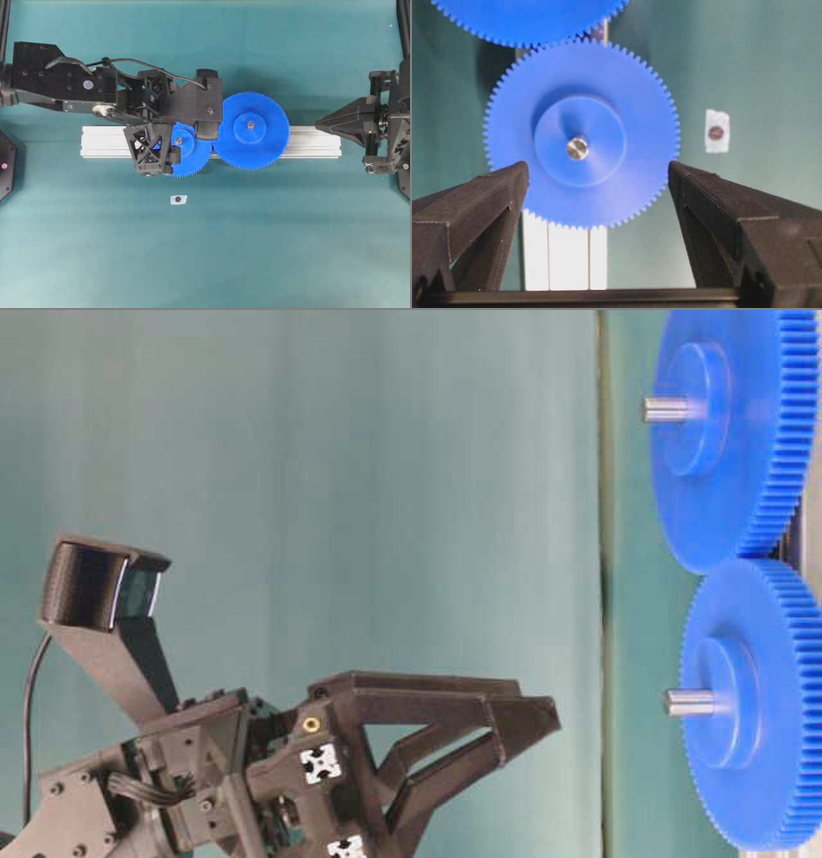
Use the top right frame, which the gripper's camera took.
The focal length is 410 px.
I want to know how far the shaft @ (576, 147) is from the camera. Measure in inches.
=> 9.3 in.
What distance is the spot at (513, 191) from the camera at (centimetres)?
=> 14.8 cm.
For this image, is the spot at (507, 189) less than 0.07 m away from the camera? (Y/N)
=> N.
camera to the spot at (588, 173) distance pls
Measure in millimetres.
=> 258 mm.
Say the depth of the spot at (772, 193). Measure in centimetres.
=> 32.5 cm.
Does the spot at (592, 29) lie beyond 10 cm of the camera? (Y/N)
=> Y.
